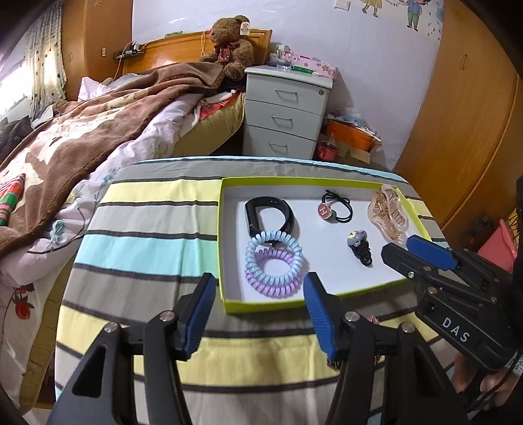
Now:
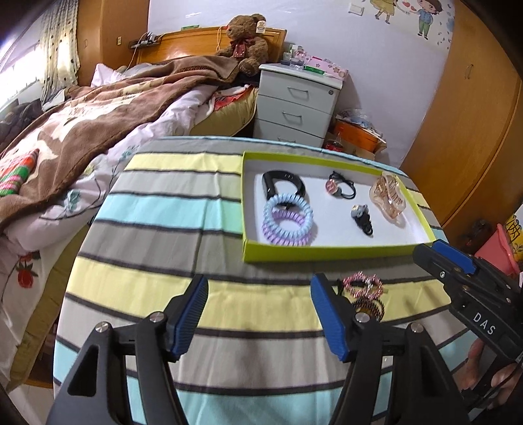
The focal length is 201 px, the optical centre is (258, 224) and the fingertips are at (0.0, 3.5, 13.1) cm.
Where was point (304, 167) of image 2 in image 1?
[292, 189]
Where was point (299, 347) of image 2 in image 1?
[288, 399]
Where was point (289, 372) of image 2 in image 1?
[278, 423]
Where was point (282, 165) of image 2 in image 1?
[267, 190]
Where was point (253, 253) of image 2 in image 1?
[235, 307]
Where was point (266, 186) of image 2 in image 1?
[249, 219]
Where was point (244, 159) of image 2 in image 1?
[222, 187]
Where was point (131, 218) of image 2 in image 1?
[108, 264]
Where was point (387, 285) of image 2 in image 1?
[386, 321]
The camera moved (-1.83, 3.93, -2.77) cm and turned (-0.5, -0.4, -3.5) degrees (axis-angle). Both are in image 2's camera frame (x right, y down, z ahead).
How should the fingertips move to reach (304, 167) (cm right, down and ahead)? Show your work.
Match in image 1: (292, 189)
Lens distortion: too large to triangulate
Depth by eye ≈ 28.3 cm
Right of the camera ≈ 6.8 cm
Down from the camera ≈ -8.5 cm
Offset = (right, down, depth) − fingertips = (6.8, -8.5, 28.3) − (0.0, 3.5, 13.1) = (6.8, -12.0, 15.2) cm
Would the fingertips close on that exact spot? no
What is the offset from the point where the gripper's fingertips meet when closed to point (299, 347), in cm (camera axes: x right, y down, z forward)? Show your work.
Match in image 1: (288, 399)
Lens distortion: too large to triangulate
Depth by eye ≈ 14.7 cm
Right of the camera ≈ 3.5 cm
Down from the camera ≈ 10.5 cm
Offset = (right, down, depth) − fingertips = (3.5, 10.5, 14.7) − (0.0, 3.5, 13.1) = (3.5, 7.0, 1.6) cm
Would the fingertips close on that exact spot? no
